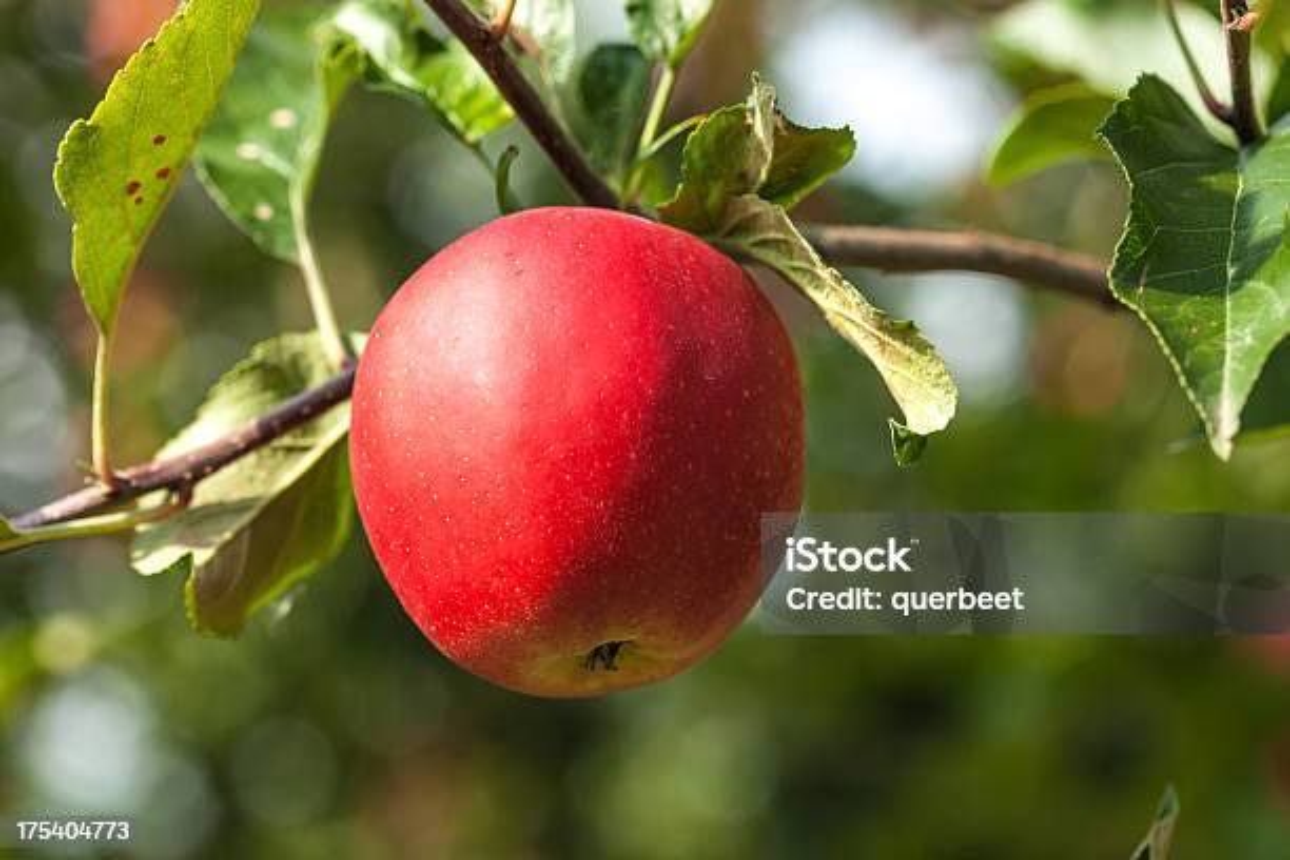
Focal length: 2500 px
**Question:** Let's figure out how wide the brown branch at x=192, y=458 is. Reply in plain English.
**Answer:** Around 0.005 meters, I'd say.

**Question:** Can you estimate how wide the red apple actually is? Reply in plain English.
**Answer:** The red apple: about 0.073 meters.

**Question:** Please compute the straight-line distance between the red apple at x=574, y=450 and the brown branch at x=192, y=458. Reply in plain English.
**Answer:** Estimated: 0.087 meters.

